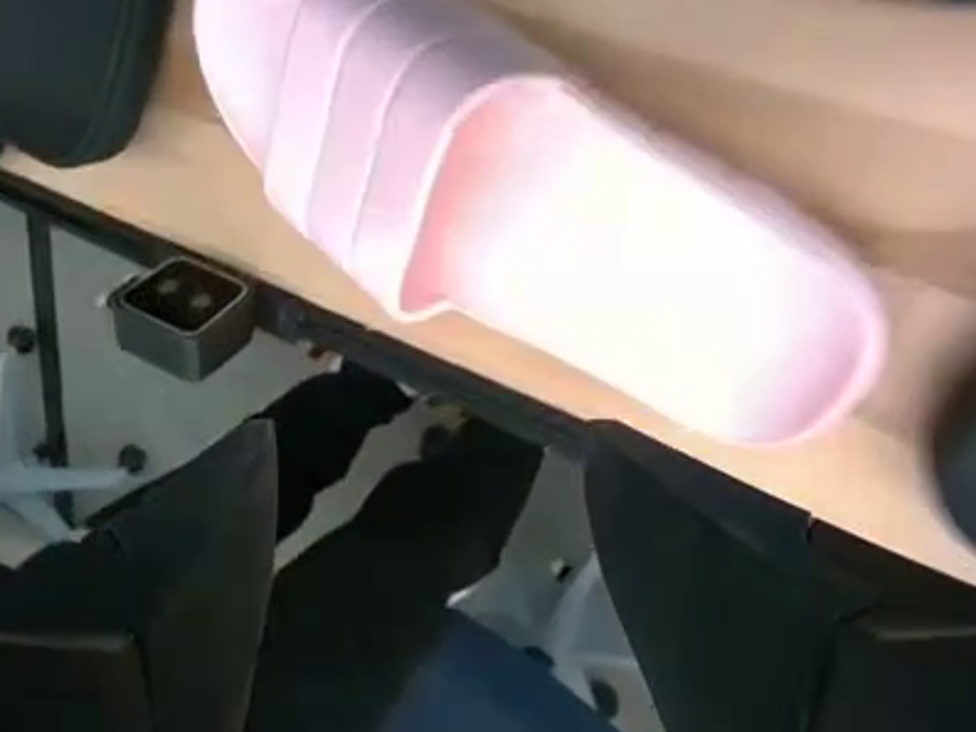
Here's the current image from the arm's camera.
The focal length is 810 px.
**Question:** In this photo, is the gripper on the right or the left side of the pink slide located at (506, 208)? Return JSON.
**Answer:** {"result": "left"}

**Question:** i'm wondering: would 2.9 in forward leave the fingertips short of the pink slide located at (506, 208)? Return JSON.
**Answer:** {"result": true}

